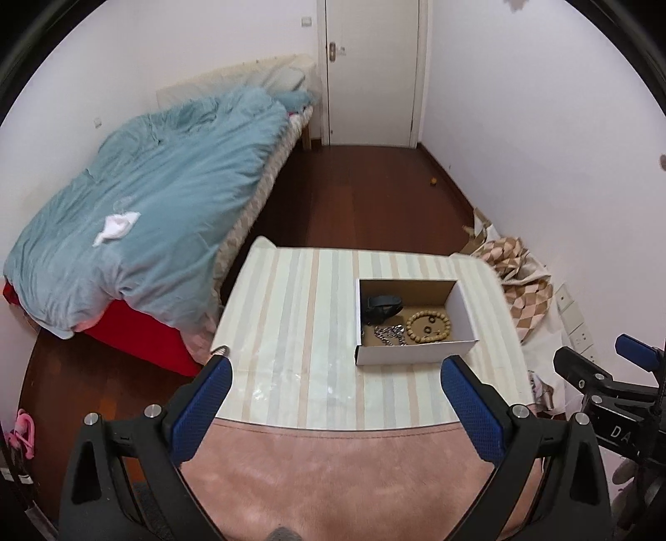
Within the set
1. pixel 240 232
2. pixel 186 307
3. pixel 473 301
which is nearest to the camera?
pixel 186 307

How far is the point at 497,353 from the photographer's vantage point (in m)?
0.381

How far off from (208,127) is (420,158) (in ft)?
5.799

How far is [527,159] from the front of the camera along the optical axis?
2.550ft

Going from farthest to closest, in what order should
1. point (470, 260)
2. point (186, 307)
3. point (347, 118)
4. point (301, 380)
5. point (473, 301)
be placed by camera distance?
point (347, 118), point (470, 260), point (473, 301), point (186, 307), point (301, 380)

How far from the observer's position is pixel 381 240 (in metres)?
1.276

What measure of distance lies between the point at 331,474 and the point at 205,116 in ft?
6.444

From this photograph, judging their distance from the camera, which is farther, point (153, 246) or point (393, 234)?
point (393, 234)

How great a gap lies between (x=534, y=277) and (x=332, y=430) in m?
0.835

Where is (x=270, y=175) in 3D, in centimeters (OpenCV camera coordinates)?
(-23.7, -39.3, 86.3)

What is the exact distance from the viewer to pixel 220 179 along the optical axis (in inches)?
22.51

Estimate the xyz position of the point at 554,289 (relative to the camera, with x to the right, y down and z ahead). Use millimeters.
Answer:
(833, 25, 700)

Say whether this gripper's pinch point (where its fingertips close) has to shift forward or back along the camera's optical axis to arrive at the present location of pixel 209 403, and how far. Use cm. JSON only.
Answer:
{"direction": "back", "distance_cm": 4.6}

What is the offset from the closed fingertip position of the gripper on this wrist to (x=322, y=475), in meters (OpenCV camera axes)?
(-0.016, 0.226, 0.143)

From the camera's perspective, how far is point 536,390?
552mm

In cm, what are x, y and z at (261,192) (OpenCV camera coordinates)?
(-24.2, -29.5, 78.2)

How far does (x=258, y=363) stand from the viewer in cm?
38.7

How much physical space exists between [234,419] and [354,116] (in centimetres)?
244.1

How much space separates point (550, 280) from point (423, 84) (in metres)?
2.064

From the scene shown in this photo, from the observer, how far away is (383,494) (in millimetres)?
250

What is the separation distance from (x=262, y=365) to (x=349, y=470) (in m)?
0.213

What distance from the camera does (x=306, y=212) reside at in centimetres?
143.7

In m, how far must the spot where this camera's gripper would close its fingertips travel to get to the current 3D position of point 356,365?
0.273

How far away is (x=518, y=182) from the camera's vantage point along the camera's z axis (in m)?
0.878

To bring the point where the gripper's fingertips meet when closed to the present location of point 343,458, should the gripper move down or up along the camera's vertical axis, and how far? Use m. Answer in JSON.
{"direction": "down", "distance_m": 0.206}

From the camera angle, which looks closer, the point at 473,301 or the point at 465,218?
the point at 473,301

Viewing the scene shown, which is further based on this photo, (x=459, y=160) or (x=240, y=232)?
(x=459, y=160)
